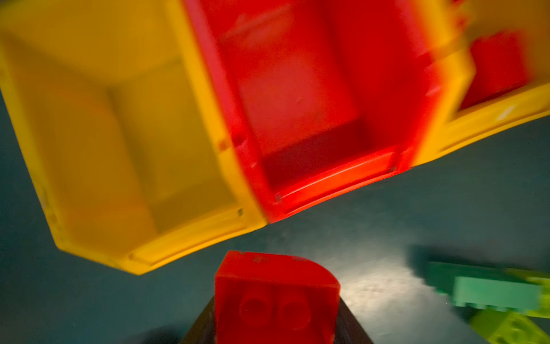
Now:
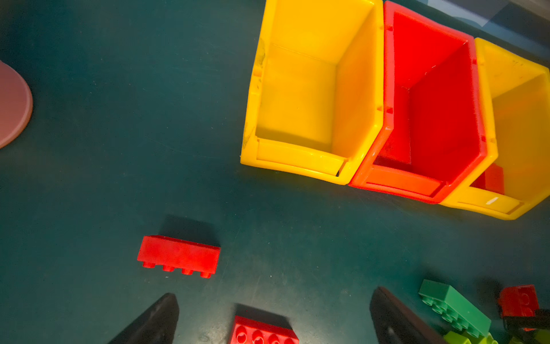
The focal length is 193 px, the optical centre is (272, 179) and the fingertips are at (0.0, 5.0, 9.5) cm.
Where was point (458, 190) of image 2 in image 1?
[430, 141]
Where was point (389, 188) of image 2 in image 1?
[322, 197]
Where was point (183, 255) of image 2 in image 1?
out of view
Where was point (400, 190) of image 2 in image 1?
[339, 190]
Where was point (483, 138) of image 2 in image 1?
[428, 58]
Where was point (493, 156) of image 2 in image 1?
[462, 79]
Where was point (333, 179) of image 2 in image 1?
[246, 230]
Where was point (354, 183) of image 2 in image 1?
[273, 220]
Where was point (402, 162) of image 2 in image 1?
[344, 123]
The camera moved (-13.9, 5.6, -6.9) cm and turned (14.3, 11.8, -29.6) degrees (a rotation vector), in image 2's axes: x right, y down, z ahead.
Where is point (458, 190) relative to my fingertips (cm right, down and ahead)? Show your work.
Match in image 1: (430, 141)
Lens distortion: small
With the camera's turn undone = (430, 141) rotated by (-14.3, -11.8, 29.6) degrees = (364, 254)
Parallax in x = 364 − 458 = -94 px
Pixels from centre = 364 − 272 = 92 px
Depth = (focal length × move right − pixels from centre × move ahead) / parallax = (193 × (-13.9) − 92 × (-6.9)) / (-94) = (-2682.7 − (-634.8)) / (-94) = -2047.9 / (-94) = 21.8 cm
Right of the camera = (x − centre x) × depth / focal length = (458 − 272) × 21.8 / 193 = 21.0 cm
Down from the camera = (y − centre y) × depth / focal length = (190 − 179) × 21.8 / 193 = 1.2 cm
Offset = (right, down, depth) − fingertips = (21.0, 1.2, 21.8) − (0.0, 5.0, 9.5) = (21.0, -3.8, 12.3) cm
Between the fingers? no
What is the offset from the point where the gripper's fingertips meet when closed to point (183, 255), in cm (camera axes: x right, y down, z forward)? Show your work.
Match in image 1: out of view, so can't triangulate
Depth ≈ 16.8 cm
Right of the camera ≈ -7.8 cm
Down from the camera ≈ 6.3 cm
Offset = (right, down, depth) − fingertips = (-7.8, 6.3, 16.8) − (0.0, 5.0, 9.5) = (-7.8, 1.3, 7.3) cm
Between the fingers? no
